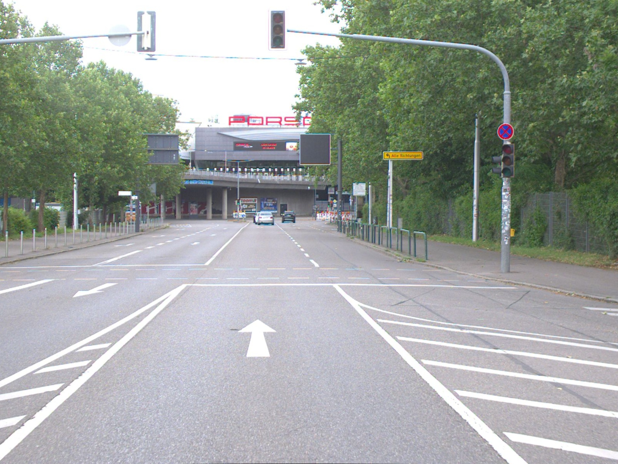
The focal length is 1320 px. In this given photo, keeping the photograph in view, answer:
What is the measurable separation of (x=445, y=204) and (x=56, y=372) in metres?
63.4

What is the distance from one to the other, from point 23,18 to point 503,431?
157 ft

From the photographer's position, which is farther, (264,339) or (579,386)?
(264,339)

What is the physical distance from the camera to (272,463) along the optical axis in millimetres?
8196

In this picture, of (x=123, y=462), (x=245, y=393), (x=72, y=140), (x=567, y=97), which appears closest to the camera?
(x=123, y=462)

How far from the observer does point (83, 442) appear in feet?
29.4

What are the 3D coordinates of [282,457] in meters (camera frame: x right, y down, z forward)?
(-0.17, 1.42, 8.41)

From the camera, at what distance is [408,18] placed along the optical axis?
4077cm

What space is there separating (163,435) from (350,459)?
4.95 feet

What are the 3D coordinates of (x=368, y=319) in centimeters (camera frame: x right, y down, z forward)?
(87, 127, 1948)

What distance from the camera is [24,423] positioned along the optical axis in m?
9.74

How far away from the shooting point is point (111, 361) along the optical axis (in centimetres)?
1383

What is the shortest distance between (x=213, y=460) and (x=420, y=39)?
1311 inches

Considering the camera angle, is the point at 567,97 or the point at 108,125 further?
the point at 108,125

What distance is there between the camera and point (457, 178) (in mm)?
69663

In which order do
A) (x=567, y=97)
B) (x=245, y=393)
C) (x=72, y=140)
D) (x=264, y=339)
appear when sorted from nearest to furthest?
1. (x=245, y=393)
2. (x=264, y=339)
3. (x=567, y=97)
4. (x=72, y=140)

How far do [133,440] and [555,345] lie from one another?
819 centimetres

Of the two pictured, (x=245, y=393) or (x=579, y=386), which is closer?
(x=245, y=393)

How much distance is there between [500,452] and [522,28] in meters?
30.0

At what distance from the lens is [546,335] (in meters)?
17.4

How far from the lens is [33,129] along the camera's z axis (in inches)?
2109

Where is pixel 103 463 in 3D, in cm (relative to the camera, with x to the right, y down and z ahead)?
(-128, 143, 824)

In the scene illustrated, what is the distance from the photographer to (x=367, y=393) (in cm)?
1139
